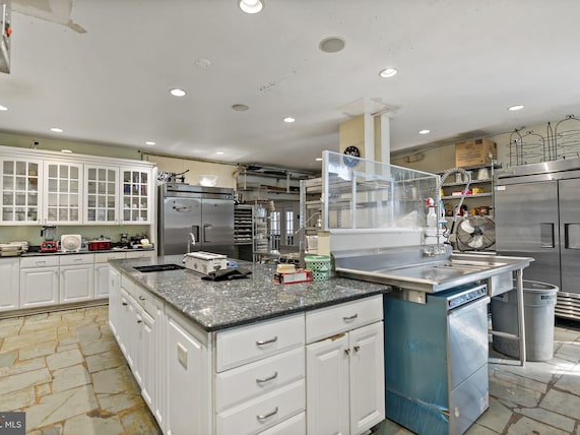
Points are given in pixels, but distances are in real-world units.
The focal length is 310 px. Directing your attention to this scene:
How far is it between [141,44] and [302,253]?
2.02m

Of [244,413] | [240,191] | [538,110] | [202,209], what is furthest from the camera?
[240,191]

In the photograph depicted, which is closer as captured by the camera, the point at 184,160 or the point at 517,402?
the point at 517,402

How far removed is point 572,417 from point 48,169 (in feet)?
20.9

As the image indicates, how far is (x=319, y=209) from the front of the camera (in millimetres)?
2392

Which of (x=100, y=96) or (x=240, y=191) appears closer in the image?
(x=100, y=96)

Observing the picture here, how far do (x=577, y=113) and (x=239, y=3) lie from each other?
14.7ft

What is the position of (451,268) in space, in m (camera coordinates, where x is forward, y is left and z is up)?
(2.73, -1.42, -0.45)

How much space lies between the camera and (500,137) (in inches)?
191

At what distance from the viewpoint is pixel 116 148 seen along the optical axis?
5.32 metres

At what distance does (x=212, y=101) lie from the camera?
11.1 feet

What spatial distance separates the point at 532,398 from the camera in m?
2.25

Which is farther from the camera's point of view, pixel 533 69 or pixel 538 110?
pixel 538 110

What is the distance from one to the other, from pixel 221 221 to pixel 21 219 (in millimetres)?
3038

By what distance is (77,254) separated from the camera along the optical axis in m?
4.45

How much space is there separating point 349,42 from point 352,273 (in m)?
1.74

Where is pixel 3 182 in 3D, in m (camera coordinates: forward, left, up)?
(4.19, 4.06, 0.50)

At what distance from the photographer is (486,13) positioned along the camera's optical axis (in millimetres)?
2055

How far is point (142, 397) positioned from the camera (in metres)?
2.19

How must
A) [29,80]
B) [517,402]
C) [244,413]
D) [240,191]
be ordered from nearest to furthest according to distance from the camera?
[244,413] → [517,402] → [29,80] → [240,191]

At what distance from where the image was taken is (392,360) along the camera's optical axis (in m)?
1.94

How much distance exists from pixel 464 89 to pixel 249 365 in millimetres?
3381

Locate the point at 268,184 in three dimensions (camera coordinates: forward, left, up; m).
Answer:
(7.28, 0.52, 0.79)
